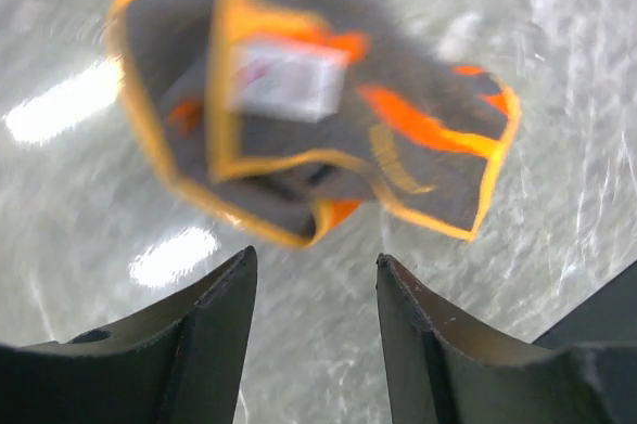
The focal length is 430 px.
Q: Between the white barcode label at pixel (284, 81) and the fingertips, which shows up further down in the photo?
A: the fingertips
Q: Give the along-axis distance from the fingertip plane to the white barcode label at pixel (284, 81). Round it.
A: roughly 4 inches
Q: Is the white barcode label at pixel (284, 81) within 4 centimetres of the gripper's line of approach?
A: yes
